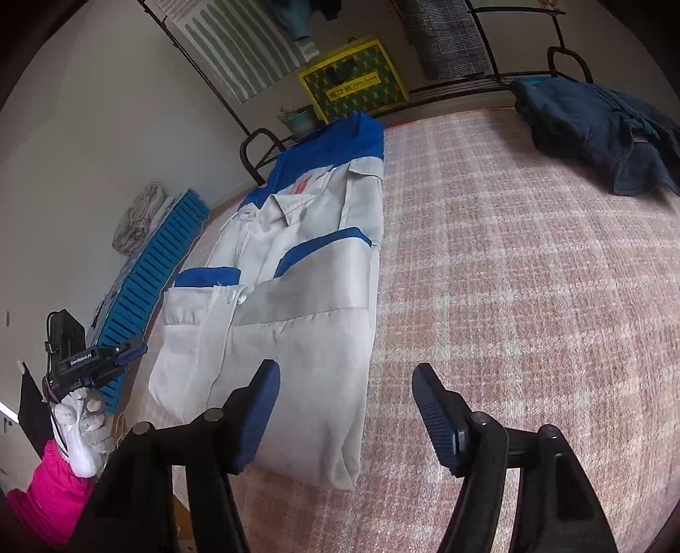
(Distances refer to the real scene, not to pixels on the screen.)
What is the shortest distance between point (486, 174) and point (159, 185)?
2390mm

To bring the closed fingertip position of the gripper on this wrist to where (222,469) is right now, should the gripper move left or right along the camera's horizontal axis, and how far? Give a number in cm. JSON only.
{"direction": "left", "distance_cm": 3.3}

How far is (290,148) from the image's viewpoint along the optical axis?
1.689ft

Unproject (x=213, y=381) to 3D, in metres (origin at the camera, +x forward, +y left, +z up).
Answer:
(0.225, 0.126, -0.085)

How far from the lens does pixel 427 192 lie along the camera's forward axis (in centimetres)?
25.8

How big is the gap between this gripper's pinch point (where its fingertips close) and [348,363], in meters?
0.044

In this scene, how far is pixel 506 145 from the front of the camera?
24.0 centimetres

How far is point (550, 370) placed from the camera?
0.116 metres

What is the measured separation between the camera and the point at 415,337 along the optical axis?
0.179 meters

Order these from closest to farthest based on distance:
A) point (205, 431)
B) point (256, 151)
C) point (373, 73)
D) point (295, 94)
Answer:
point (205, 431)
point (373, 73)
point (295, 94)
point (256, 151)

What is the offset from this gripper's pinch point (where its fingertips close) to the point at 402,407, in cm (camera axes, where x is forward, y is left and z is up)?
(2.6, -3.8, -3.6)

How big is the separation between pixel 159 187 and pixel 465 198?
2358 mm

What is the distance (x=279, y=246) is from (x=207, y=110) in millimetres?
1600

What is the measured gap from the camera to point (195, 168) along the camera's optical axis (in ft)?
5.194

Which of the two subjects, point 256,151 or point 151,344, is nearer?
point 151,344

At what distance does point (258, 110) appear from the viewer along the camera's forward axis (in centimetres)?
115.3

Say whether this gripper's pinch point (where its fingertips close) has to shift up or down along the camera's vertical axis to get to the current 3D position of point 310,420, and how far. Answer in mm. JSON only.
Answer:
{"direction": "down", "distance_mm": 48}

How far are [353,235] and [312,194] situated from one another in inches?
5.90

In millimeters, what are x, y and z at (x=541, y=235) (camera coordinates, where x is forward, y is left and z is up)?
(163, -160, 48)

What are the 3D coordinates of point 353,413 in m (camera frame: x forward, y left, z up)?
(0.156, -0.007, -0.076)

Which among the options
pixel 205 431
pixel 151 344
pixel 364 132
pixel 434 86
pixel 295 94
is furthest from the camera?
pixel 295 94

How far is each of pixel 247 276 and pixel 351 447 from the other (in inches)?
8.88

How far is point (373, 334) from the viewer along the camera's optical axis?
19.3 cm

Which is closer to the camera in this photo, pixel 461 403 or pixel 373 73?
pixel 461 403

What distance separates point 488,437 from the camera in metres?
0.061

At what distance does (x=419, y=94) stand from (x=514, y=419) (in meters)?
1.053

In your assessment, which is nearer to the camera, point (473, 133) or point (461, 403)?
point (461, 403)
